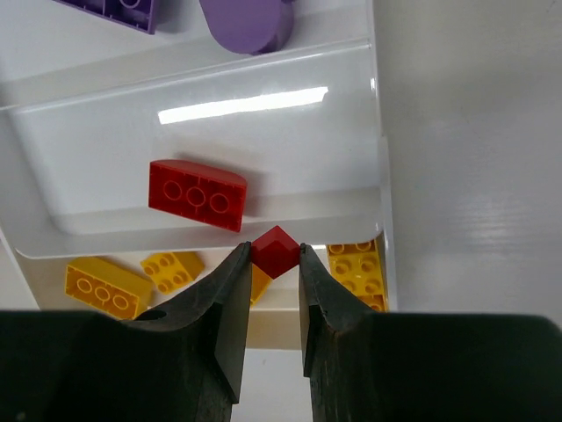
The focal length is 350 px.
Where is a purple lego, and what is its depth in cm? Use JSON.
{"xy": [248, 26], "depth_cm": 16.6}
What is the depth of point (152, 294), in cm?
28.4
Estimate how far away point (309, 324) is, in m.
0.087
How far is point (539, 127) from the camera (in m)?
0.187
